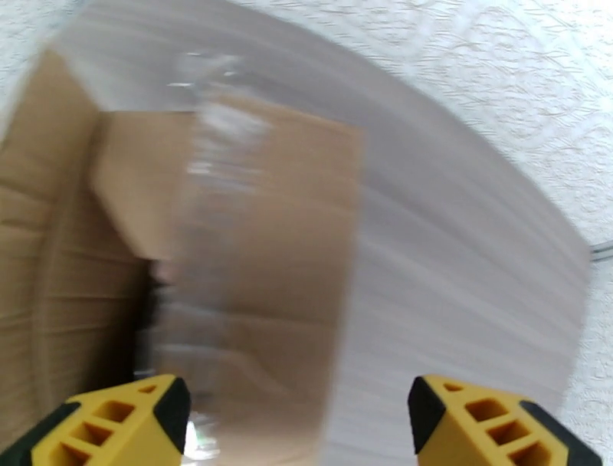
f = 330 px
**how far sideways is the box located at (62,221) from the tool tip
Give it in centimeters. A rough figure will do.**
left: 11 cm

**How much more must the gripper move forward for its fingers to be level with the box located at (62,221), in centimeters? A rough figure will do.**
~4 cm

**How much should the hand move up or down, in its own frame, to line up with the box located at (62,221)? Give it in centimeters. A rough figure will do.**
up: 4 cm

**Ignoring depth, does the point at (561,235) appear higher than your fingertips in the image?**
yes

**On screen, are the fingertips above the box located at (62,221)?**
no

